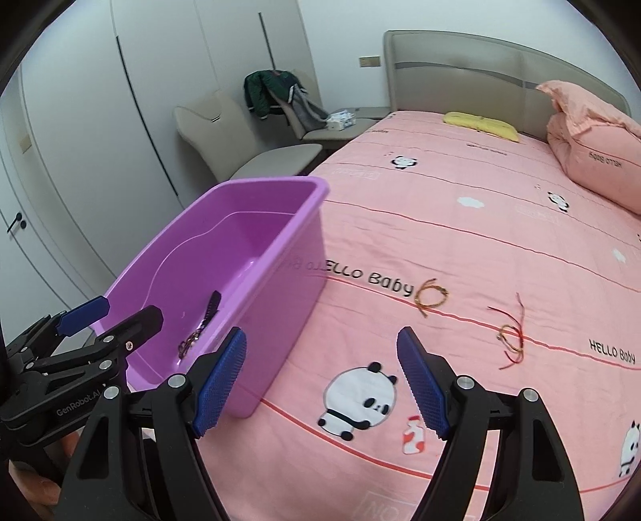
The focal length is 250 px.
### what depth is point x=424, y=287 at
15.8 in

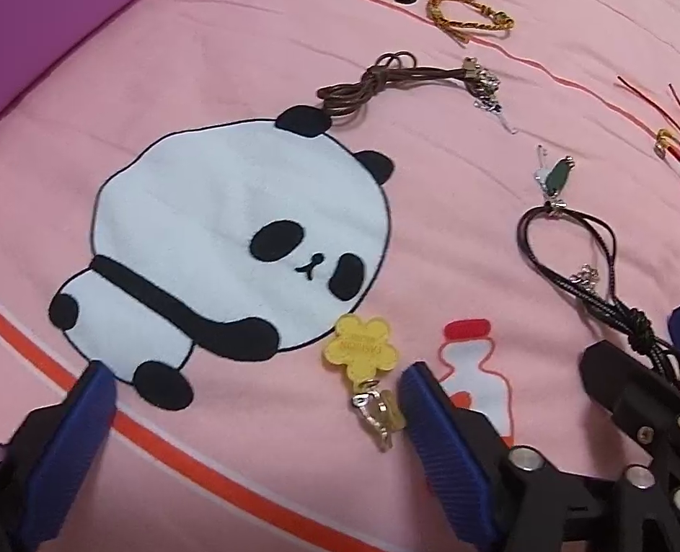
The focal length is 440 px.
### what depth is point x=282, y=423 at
4.2 in

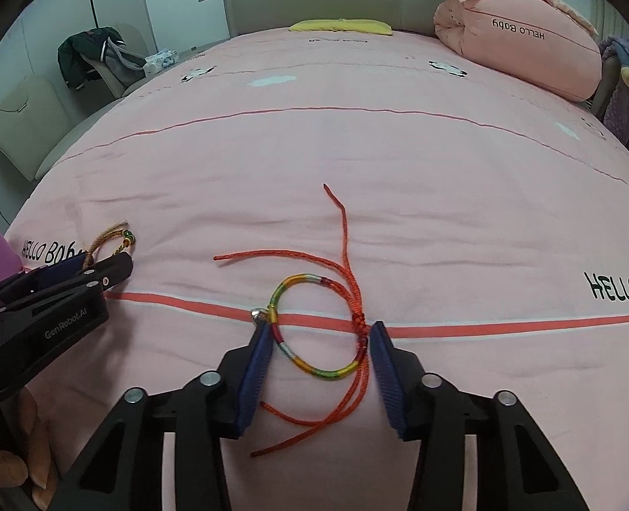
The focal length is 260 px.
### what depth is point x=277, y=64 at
16.9 in

